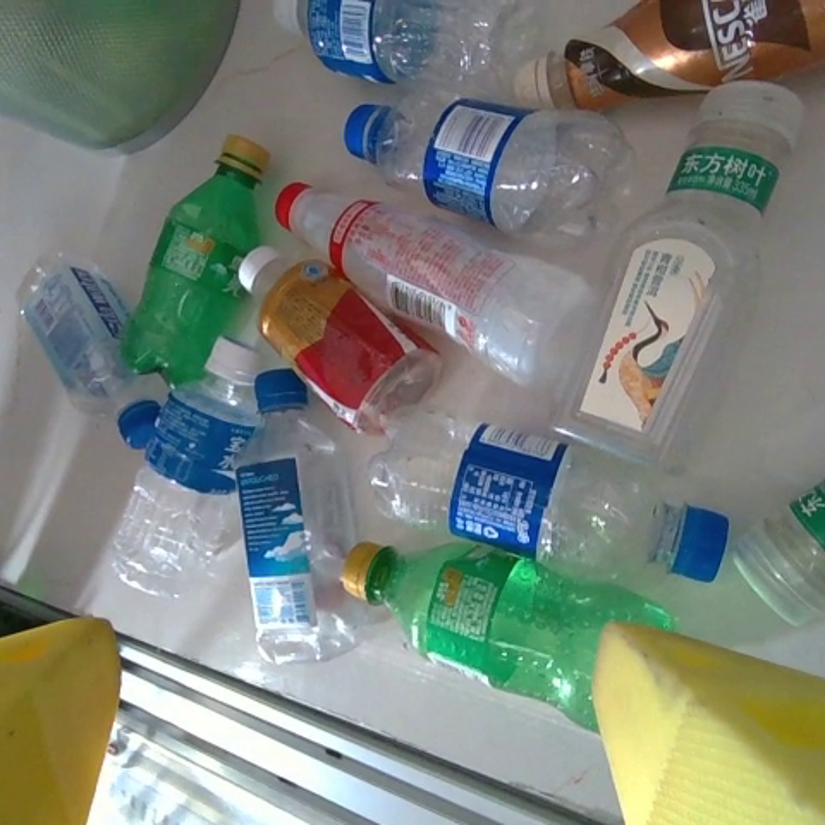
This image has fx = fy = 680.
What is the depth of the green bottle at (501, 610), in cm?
30.5
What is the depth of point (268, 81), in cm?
45.7
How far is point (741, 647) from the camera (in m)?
0.297
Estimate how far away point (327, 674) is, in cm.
40.4
